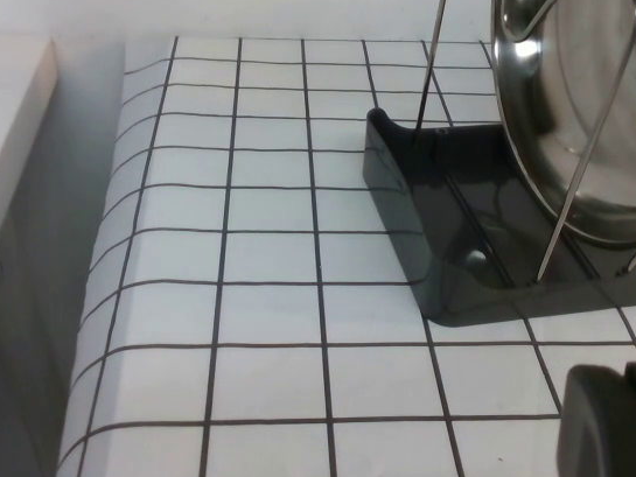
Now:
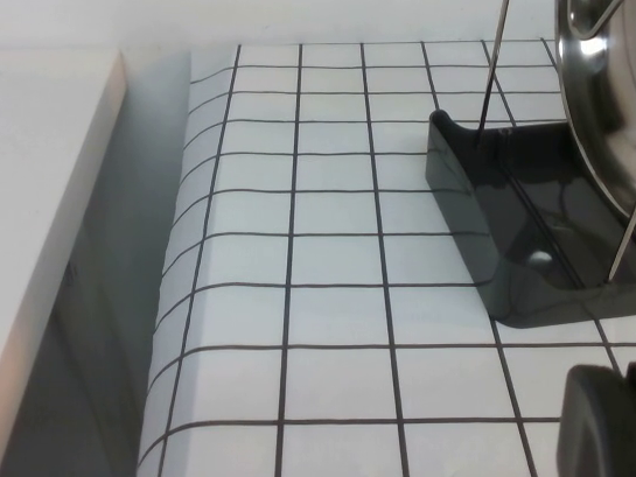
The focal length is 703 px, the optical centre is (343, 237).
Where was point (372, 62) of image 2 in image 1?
[313, 58]
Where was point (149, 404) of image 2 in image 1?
[70, 405]
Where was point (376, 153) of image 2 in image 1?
[314, 150]
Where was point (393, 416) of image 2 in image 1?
[323, 416]
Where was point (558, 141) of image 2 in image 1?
[493, 142]
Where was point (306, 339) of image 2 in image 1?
[236, 338]
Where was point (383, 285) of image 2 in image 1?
[317, 283]
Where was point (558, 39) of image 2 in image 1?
[494, 41]
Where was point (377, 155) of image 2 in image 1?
[315, 152]
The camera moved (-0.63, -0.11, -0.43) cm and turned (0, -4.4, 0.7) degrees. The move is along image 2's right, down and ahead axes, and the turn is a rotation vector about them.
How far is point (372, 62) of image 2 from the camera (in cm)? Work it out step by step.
Match in image 1: (313, 58)
Lens distortion: small
Without the rotation = (313, 58) rotated by (0, 4.4, -0.7) degrees = (365, 58)
Shift in x = 365 - 372 = -7 px, too small to triangulate
Depth ≈ 57.1 cm
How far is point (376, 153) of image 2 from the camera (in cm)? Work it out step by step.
Match in image 1: (314, 150)
Lens distortion: small
Without the rotation = (314, 150) rotated by (0, 4.4, -0.7) degrees = (367, 150)
Shift in x = 367 - 376 = -9 px, too small to triangulate
Depth ≈ 47.1 cm
